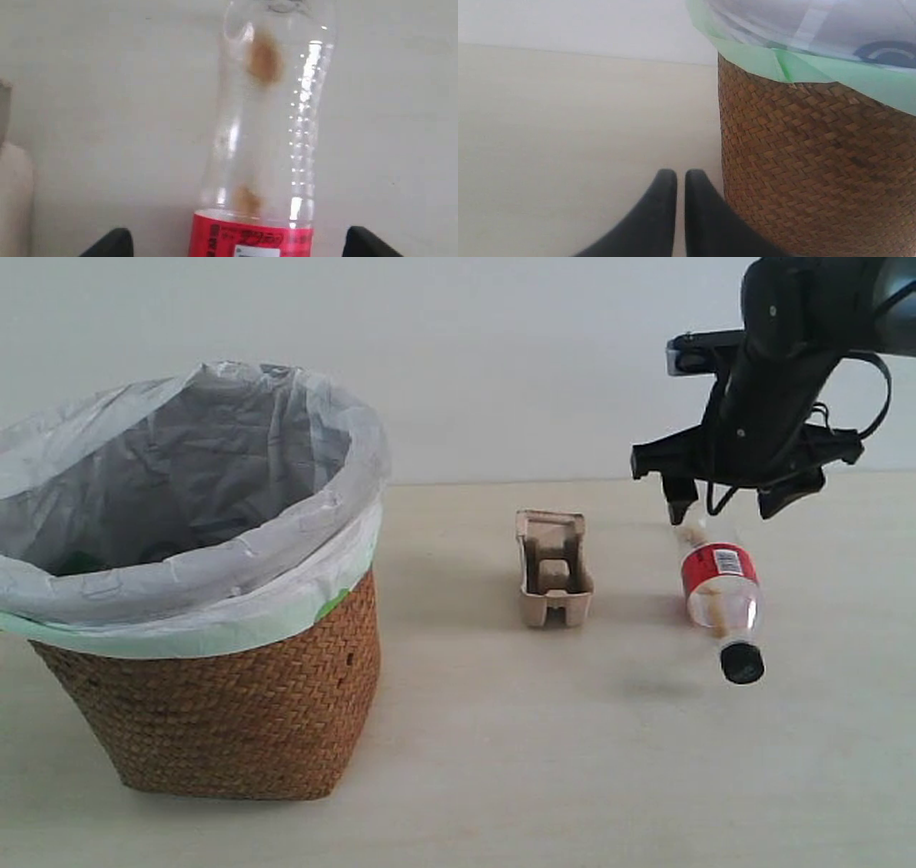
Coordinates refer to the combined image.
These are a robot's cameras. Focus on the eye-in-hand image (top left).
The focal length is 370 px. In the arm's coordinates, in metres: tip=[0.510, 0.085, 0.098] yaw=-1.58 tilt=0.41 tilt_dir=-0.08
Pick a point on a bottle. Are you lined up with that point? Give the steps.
Bottle: at (258, 215)
Spot straight below the gripper: (235, 231)
Gap right in the picture: about 0.016 m
Gap up in the picture: about 0.000 m
Picture right, in the arm's axes = (cos(yaw), sin(yaw)) = (cos(-1.58), sin(-1.58)) = (-0.009, -1.000)
Picture up, in the arm's axes = (-sin(yaw), cos(yaw)) = (1.000, -0.009)
Move = gap right * picture right + gap up * picture up = 0.016 * (-0.009, -1.000) + 0.000 * (1.000, -0.009) = (0.000, -0.016) m
New position = tip + move = (0.510, 0.085) + (0.000, -0.016) = (0.510, 0.069) m
Distance to move = sqrt(0.000^2 + (-0.016)^2) = 0.016 m
Lined up (within 0.02 m)? 0.016 < 0.02, so yes
